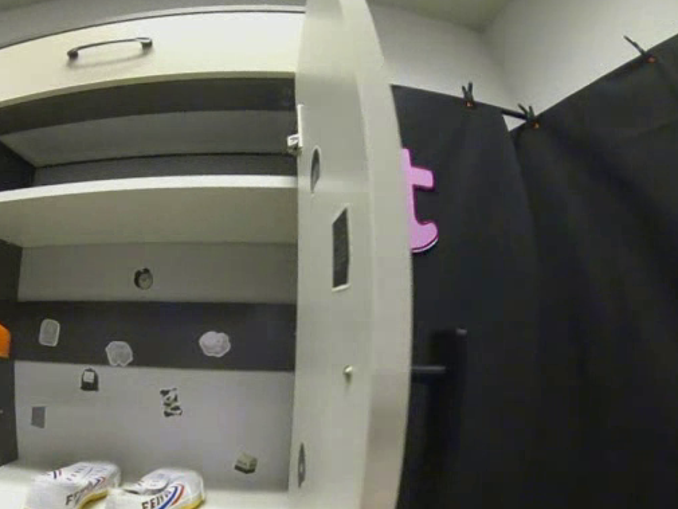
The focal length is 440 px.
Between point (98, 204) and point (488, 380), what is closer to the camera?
point (98, 204)

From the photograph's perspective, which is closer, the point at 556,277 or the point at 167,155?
the point at 167,155

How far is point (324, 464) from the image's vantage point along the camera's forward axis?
0.674 feet

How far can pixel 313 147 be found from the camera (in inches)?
12.85

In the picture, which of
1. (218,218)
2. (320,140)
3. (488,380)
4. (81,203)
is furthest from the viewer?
(488,380)

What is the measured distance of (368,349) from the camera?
154 mm

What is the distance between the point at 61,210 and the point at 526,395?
97.4cm

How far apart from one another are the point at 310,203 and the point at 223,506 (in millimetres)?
459

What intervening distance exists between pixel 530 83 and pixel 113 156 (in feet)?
5.693

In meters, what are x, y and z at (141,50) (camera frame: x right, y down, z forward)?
(-0.227, -0.325, 0.467)

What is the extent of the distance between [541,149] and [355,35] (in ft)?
3.660

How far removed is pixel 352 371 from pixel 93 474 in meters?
0.499

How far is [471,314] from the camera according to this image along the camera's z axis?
0.894 m

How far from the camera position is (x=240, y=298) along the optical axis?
660mm

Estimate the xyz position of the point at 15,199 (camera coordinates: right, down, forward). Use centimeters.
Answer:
(-37.4, -9.9, 40.5)

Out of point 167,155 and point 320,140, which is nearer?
point 320,140

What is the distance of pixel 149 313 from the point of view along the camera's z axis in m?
0.628

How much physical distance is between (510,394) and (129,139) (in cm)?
93.5

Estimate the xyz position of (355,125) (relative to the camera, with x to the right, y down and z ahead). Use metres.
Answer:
(0.010, -0.067, 0.188)

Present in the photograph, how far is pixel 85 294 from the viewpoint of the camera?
0.616m

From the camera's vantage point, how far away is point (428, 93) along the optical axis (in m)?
1.105

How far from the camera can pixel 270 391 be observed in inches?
24.79

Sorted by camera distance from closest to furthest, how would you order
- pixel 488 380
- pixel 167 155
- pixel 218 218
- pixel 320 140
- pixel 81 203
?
pixel 320 140, pixel 81 203, pixel 218 218, pixel 167 155, pixel 488 380
